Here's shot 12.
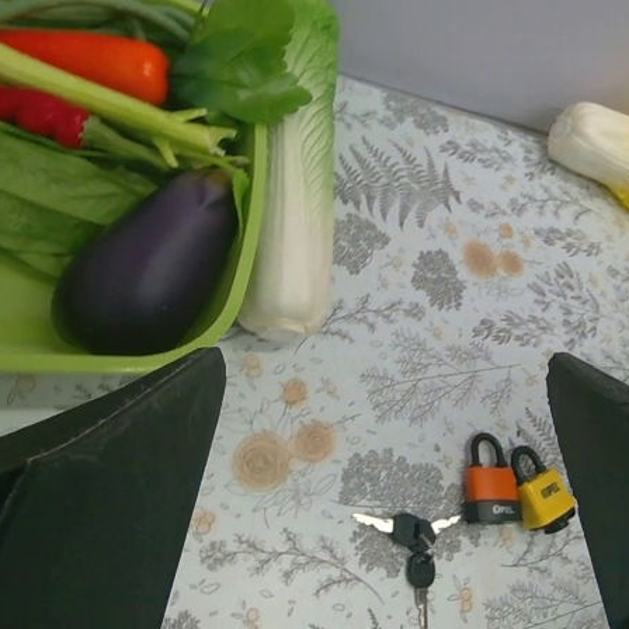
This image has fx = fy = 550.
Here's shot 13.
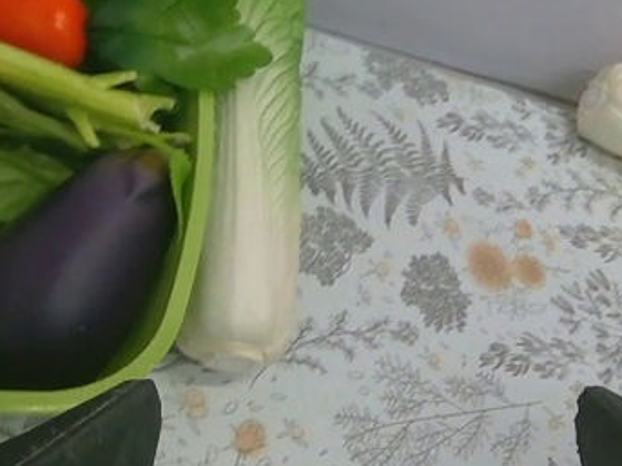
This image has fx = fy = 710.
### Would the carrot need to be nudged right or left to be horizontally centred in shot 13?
Right

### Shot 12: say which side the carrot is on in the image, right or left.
Left

